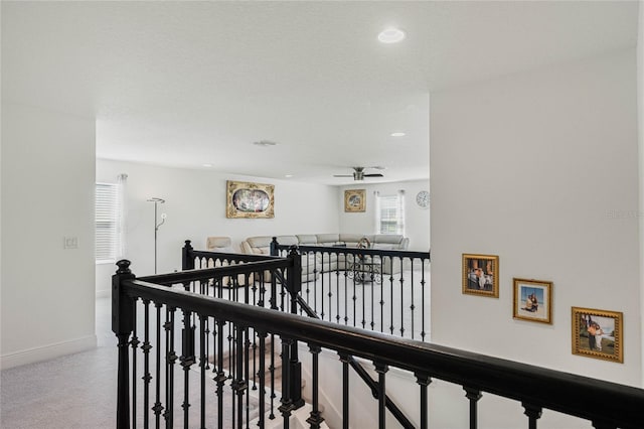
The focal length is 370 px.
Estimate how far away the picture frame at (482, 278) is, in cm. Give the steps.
Edges: (480, 254), (480, 296)
True size ≈ 31.6 cm
Size in the image = 296 - 254 = 42 px
Distance from the camera = focal length * true size / size in the image = 370 * 31.6 / 42 = 278.4 cm
